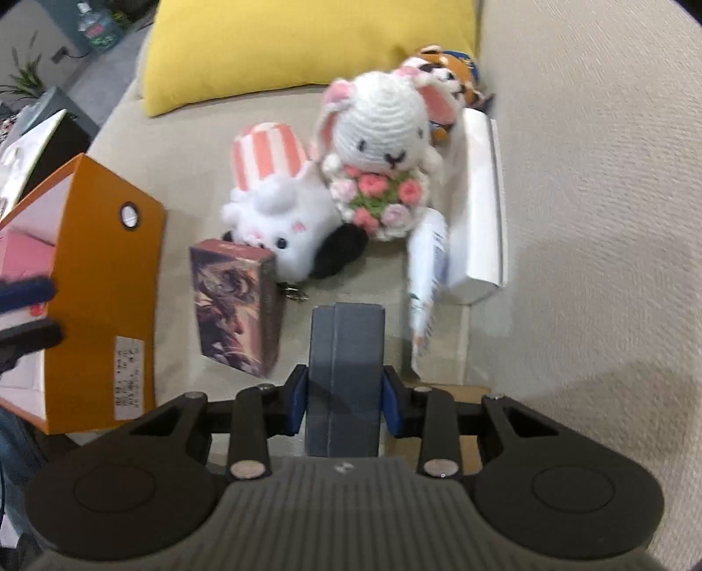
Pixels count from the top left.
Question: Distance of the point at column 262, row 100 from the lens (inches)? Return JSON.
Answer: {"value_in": 12.4}

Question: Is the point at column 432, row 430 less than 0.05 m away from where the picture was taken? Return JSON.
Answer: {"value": false}

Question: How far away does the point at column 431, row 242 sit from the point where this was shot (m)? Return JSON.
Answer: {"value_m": 0.209}

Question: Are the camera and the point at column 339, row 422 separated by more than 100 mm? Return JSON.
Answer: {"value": true}

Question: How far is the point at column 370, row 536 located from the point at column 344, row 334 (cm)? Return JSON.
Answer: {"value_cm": 9.7}

